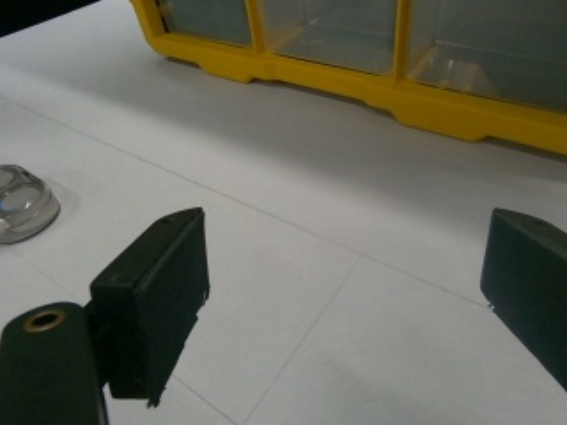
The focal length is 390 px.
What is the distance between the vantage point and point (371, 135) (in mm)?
255

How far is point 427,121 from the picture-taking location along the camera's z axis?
0.799 feet

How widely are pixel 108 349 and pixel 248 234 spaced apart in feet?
0.457

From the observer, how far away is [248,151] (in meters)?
0.260

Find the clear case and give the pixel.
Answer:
(6, 204)

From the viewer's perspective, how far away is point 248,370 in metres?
0.154

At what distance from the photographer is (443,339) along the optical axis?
15.2 cm

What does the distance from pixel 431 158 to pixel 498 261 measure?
151mm

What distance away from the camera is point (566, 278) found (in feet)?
0.231

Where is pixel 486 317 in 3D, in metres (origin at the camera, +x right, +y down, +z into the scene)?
(0.085, 0.044, 0.155)

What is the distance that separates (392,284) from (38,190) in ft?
0.672

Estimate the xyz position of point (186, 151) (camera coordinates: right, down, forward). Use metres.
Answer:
(-0.066, -0.042, 0.270)

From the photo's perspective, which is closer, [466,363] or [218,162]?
[466,363]

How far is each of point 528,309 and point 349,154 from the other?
172 mm

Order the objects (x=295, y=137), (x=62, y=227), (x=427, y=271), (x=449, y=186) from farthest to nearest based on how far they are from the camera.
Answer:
(x=295, y=137) → (x=62, y=227) → (x=449, y=186) → (x=427, y=271)

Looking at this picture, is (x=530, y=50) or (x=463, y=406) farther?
(x=530, y=50)

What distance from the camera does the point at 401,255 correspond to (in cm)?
18.3

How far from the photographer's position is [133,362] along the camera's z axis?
69mm
